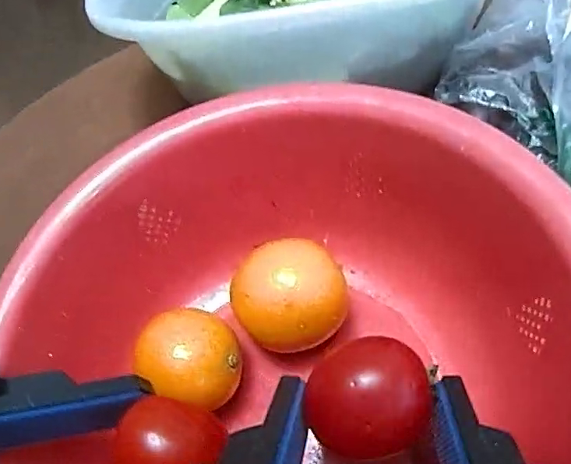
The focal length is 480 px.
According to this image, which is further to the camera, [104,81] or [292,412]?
[104,81]

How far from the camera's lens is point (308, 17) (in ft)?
0.486

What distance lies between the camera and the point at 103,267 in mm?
165

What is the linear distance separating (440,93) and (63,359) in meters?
0.178

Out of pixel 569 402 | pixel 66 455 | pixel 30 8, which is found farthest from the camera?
pixel 30 8

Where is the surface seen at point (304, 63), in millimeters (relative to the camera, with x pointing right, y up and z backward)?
(6, 65, -177)

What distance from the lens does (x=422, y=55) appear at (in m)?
0.190

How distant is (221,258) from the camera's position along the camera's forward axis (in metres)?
0.186

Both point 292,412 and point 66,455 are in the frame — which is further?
point 66,455

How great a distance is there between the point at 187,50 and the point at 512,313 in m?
0.155

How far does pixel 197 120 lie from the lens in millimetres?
167

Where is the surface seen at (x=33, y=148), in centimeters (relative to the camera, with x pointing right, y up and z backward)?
(-17.5, 5.9, -29.3)

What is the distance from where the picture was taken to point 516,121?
0.541 feet

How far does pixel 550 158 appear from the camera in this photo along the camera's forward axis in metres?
0.152

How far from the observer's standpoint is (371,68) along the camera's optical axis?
0.187m

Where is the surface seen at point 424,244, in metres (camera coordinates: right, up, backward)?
(0.048, -0.004, -0.159)

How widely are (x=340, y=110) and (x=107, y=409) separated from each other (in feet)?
0.387

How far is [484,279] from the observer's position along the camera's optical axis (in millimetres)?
141

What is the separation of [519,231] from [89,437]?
0.156 m

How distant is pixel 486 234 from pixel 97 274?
13.3 centimetres

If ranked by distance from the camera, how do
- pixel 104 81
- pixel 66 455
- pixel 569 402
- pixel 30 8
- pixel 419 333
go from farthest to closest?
pixel 30 8, pixel 104 81, pixel 419 333, pixel 66 455, pixel 569 402

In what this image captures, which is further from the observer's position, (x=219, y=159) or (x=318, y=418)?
(x=219, y=159)

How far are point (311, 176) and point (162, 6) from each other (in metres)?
0.181
